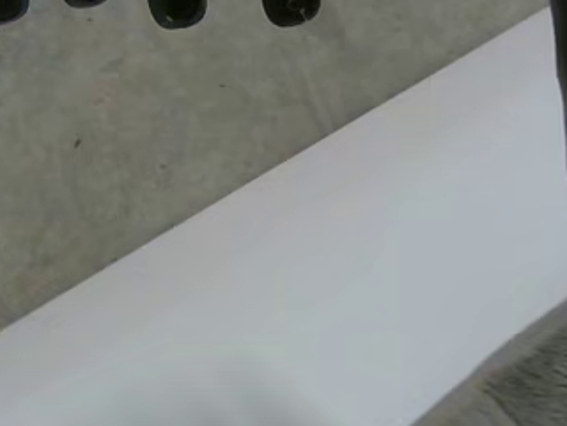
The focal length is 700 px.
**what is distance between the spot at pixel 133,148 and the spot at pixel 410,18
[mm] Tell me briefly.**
My estimate is 300 mm.

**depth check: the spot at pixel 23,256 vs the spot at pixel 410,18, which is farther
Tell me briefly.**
It would be the spot at pixel 410,18.

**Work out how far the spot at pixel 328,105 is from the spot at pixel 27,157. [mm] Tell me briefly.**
Roughly 270 mm.

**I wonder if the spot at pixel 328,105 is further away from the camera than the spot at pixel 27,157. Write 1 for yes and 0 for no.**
1

